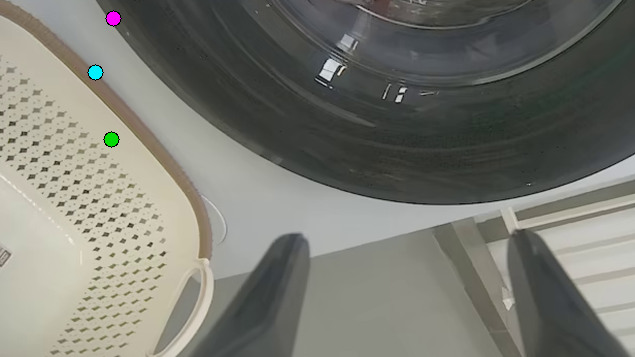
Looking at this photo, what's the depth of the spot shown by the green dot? 51.1 cm
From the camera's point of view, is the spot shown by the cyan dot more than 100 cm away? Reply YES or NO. NO
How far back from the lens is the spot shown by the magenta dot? 39.9 cm
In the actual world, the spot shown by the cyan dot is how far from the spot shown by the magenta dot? 9.8 cm
